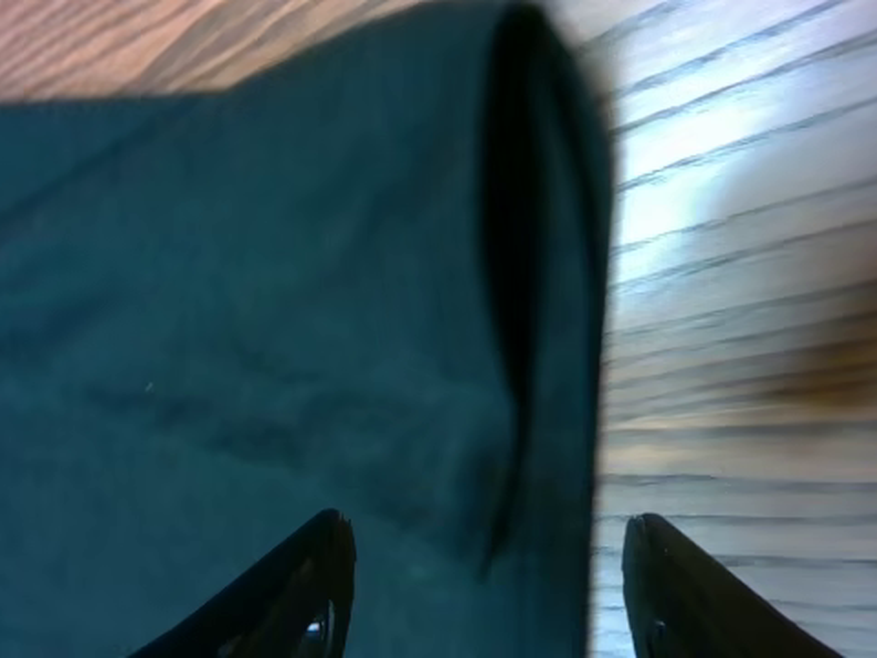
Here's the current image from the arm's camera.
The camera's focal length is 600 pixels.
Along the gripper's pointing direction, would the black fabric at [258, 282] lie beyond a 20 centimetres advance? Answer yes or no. no
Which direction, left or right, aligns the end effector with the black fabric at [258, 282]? left
